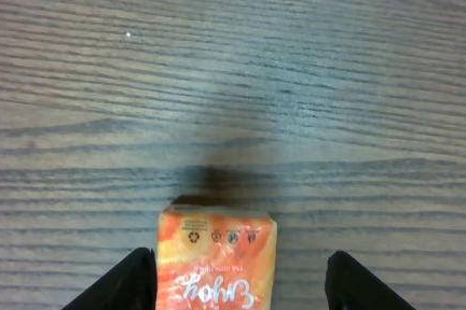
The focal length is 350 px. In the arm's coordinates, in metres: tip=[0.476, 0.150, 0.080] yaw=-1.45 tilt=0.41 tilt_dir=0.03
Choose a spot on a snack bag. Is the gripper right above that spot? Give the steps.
Snack bag: pixel (216, 239)
Where the gripper would land: (240, 215)
Error right in the image ≈ -0.011 m
Error up in the image ≈ -0.010 m
Image right, in the arm's axes = (cos(yaw), sin(yaw)) = (cos(-1.45), sin(-1.45)) = (0.121, -0.993)
Image up, in the arm's axes = (-sin(yaw), cos(yaw)) = (0.993, 0.121)
Move = error right × image right + error up × image up = -0.011 × (0.121, -0.993) + (-0.010) × (0.993, 0.121) = (-0.011, 0.010) m
New position = tip + move = (0.476, 0.150) + (-0.011, 0.010) = (0.465, 0.160) m
Distance to move = √((-0.011)² + 0.010²) = 0.015 m
Lined up (within 0.02 m)? 0.015 < 0.02, so yes
